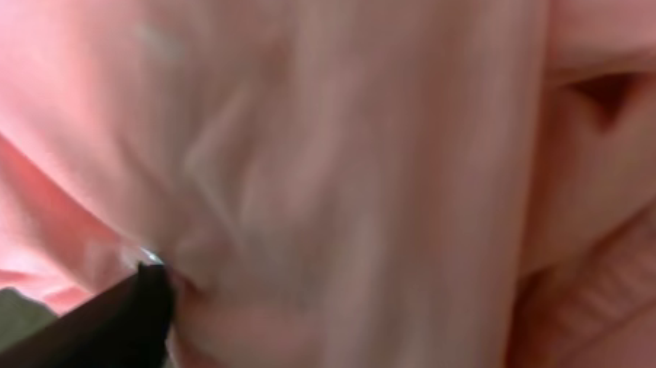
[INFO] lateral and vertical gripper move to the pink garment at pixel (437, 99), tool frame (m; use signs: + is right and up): (0.012, 0.042)
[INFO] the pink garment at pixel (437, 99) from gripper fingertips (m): 0.044
